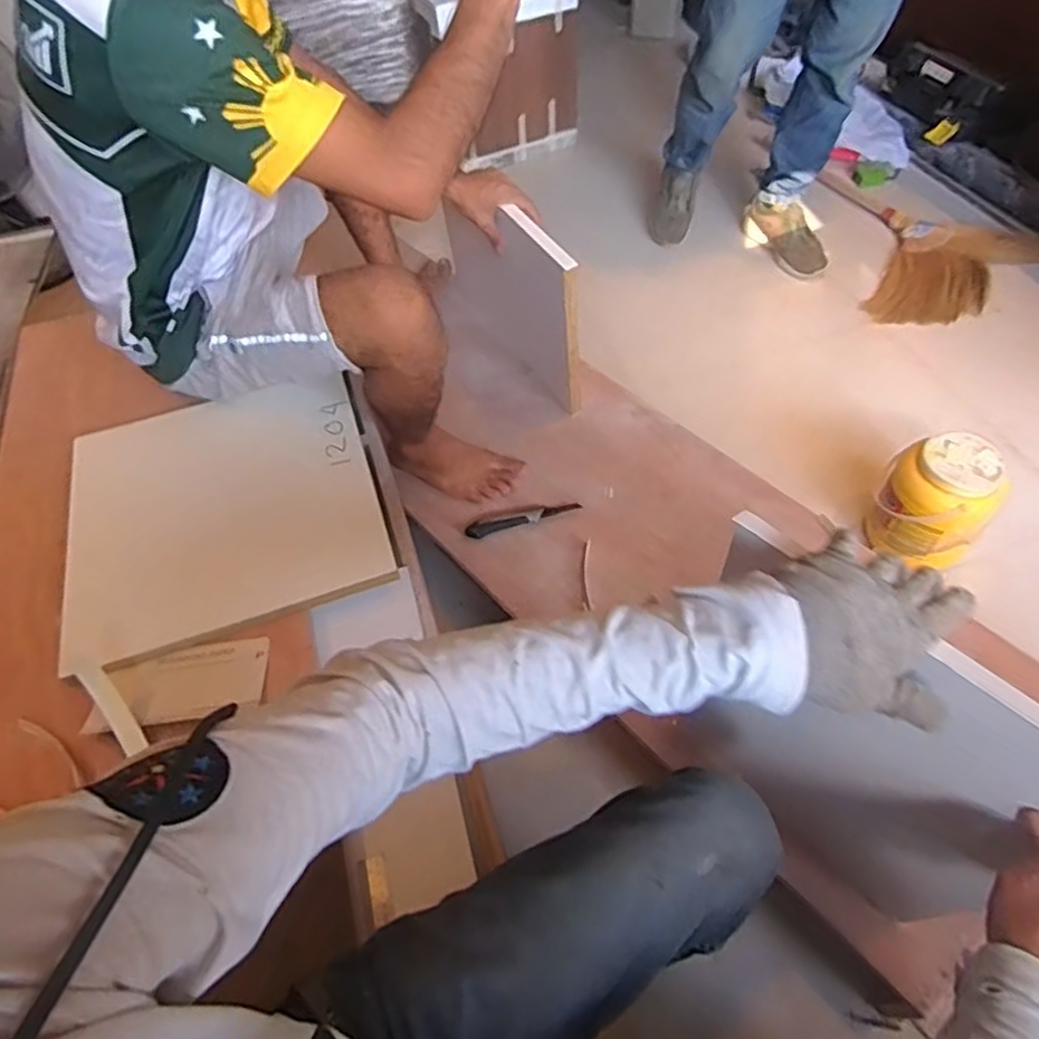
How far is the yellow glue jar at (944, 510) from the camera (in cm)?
111.9
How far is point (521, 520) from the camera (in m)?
1.136
